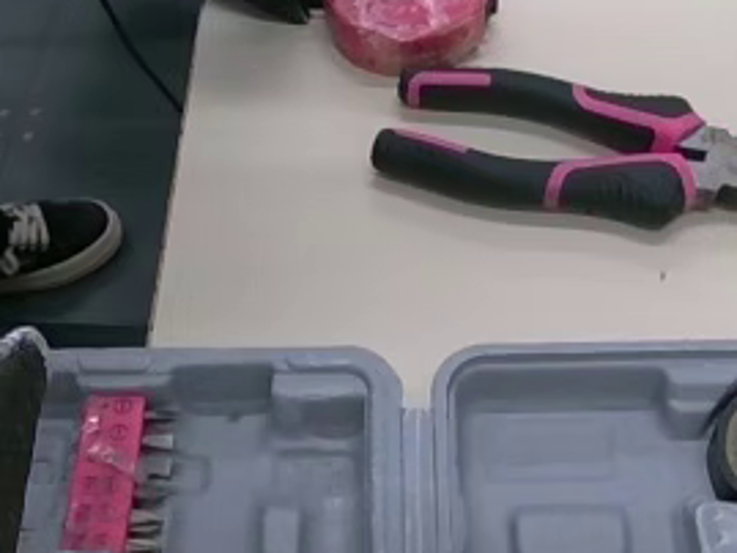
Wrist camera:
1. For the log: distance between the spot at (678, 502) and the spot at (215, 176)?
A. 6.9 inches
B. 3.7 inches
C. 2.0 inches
A
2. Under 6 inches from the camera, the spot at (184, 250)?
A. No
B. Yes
A
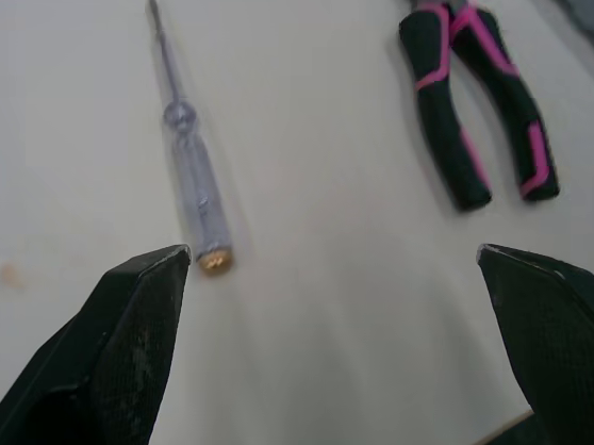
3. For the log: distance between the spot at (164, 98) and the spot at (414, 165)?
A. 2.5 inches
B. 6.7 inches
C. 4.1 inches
C
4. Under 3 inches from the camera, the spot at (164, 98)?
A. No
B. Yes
A
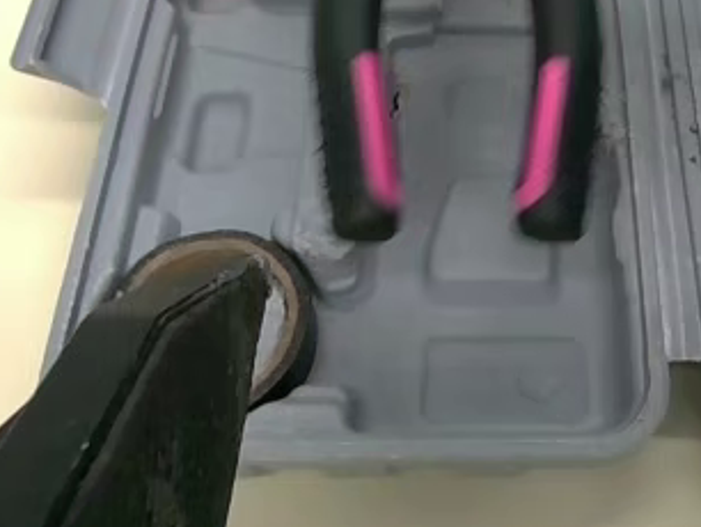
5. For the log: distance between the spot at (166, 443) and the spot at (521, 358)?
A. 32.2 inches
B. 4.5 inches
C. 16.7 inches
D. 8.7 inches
B
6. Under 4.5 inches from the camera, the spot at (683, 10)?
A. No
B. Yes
A
